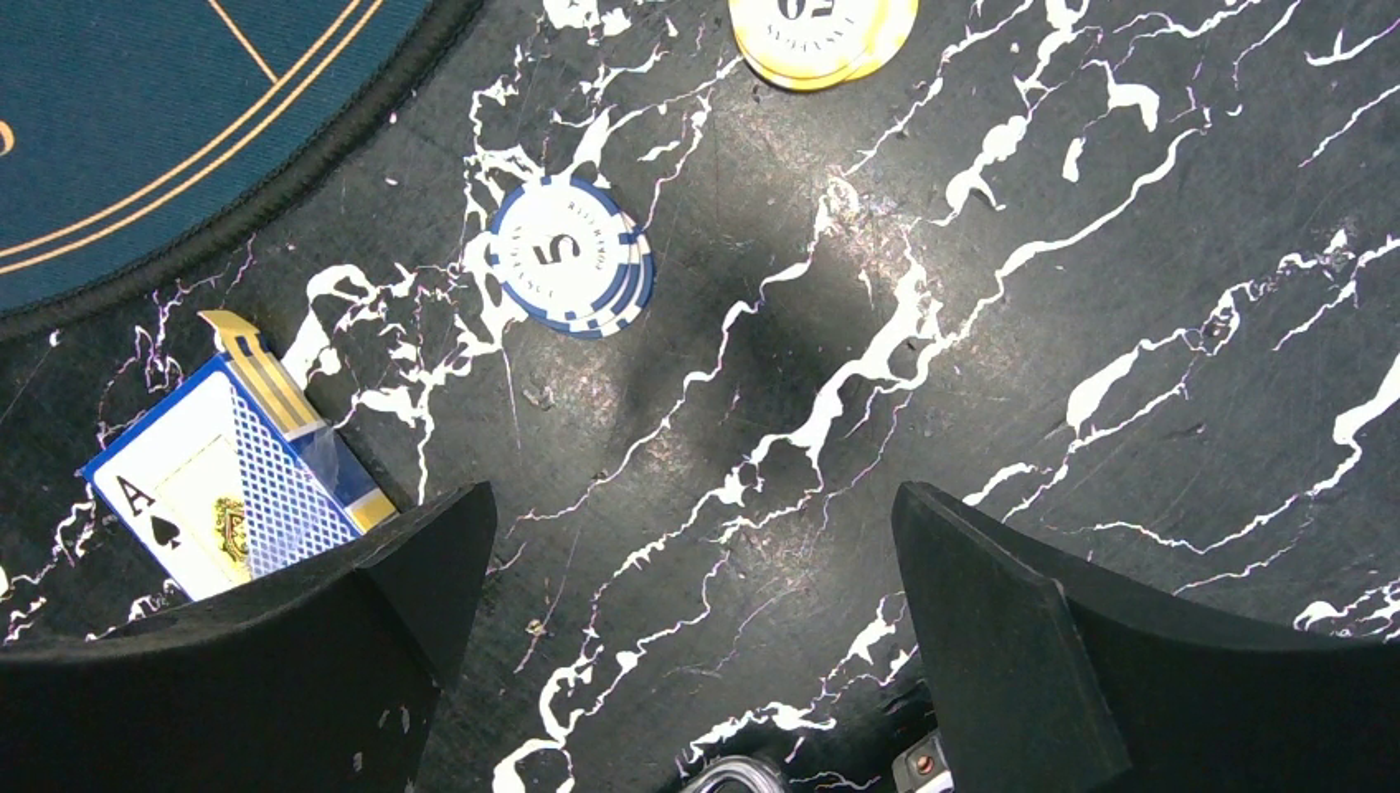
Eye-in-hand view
the blue-white chip @ (x=570, y=255) to the counter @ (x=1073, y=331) dist: 5.7 inches
camera-to-blue-white chip distance: 7.9 inches
the blue-white chip_width: 1.5 inches
the counter camera range: 7.9 inches
